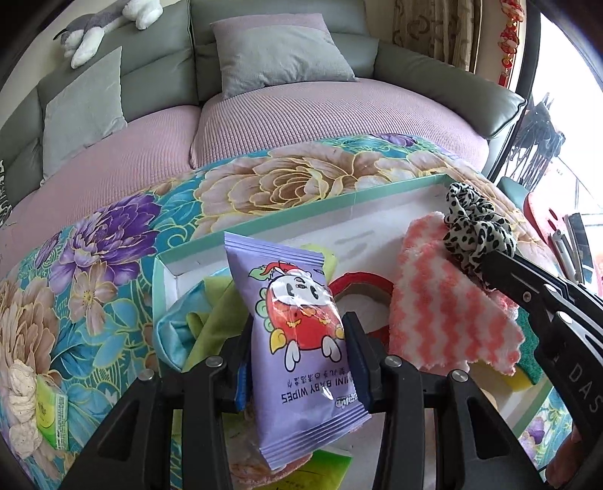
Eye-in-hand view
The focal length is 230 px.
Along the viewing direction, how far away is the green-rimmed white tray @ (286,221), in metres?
Approx. 0.178 metres
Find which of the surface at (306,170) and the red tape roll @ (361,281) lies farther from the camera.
The surface at (306,170)
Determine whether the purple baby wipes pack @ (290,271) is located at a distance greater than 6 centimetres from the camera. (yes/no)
Yes
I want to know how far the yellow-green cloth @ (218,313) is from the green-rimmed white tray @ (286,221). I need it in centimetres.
Approx. 9.5 centimetres
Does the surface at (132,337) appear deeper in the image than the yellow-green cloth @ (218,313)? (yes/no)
Yes
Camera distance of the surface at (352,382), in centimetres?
Approx. 9.6 centimetres
